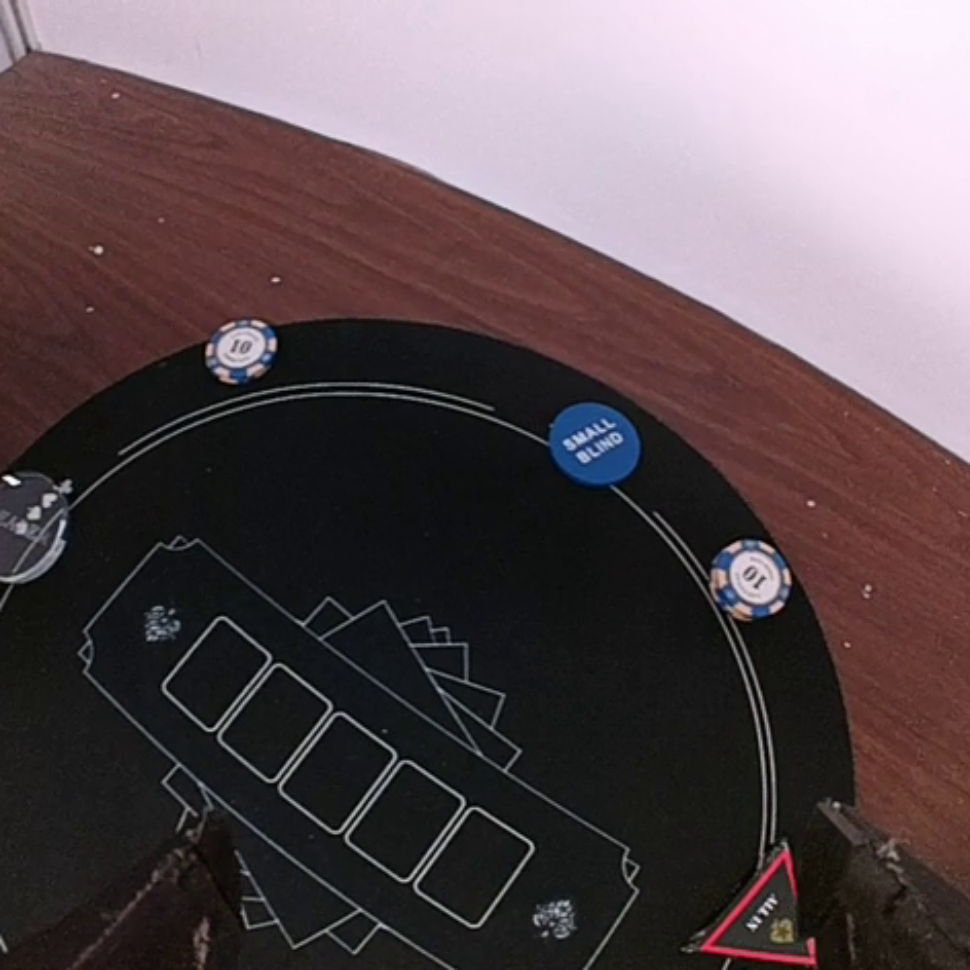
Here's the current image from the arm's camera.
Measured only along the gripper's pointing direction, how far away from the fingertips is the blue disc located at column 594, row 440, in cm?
28.1
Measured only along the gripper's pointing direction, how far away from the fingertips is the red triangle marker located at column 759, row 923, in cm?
9.4
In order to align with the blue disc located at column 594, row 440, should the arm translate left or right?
right
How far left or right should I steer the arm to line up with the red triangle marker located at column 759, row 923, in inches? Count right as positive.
+4.2
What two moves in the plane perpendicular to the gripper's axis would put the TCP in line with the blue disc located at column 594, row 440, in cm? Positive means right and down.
+3.9, +3.6
